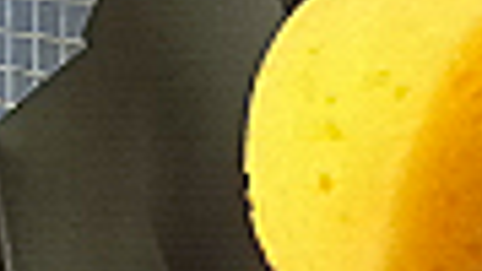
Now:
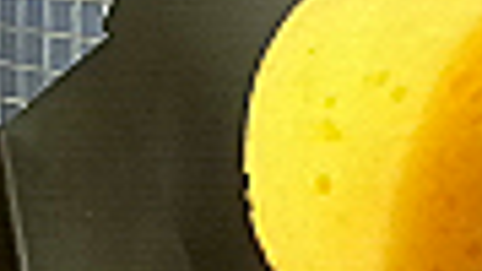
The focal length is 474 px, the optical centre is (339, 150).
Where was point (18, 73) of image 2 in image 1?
[5, 75]
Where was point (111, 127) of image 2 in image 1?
[91, 132]
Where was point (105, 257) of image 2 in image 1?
[87, 260]
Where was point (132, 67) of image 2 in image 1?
[110, 75]
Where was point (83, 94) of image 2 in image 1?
[65, 100]
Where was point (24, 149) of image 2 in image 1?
[7, 153]
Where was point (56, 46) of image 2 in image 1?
[43, 48]
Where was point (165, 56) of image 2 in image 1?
[141, 65]
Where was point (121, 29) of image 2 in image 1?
[99, 38]
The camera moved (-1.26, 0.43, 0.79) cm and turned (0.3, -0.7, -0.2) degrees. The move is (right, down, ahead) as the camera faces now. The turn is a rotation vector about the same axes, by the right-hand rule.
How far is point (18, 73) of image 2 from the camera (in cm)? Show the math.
In image 1: (5, 75)
Lens distortion: small
Without the rotation = (5, 75) rotated by (-0.3, 0.7, 0.2) degrees = (14, 77)
Disparity in x = 14 - 18 = -4 px, too small to triangulate
Depth: about 68.4 cm
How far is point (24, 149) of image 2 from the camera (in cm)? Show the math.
In image 1: (7, 153)
Lens distortion: small
Without the rotation = (7, 153) rotated by (-0.3, 0.7, 0.2) degrees = (16, 154)
Disparity in x = 16 - 24 = -8 px, too small to triangulate
Depth: about 37.0 cm
